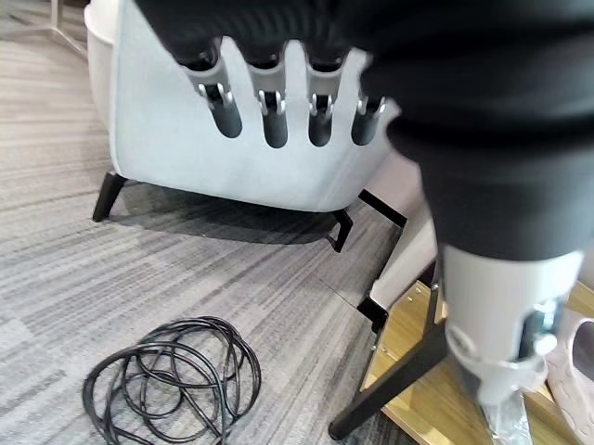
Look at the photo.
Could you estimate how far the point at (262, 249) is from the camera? ~735 millimeters
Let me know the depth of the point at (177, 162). ~505 millimeters
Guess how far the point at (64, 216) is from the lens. ~580 millimeters
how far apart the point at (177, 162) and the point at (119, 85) ~133 millimeters
